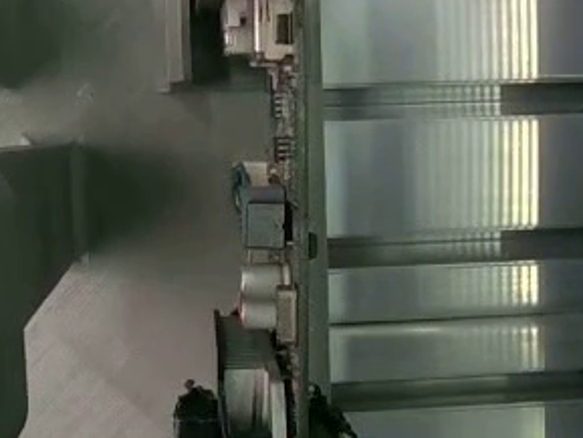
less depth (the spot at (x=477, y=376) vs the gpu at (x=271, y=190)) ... the gpu at (x=271, y=190)
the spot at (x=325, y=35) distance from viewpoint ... 21 centimeters
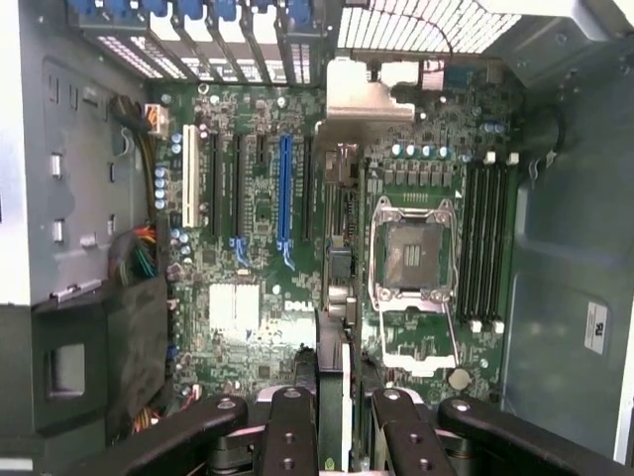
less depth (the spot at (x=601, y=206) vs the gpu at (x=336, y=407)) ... the gpu at (x=336, y=407)
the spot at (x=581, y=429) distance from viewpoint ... 25 centimeters
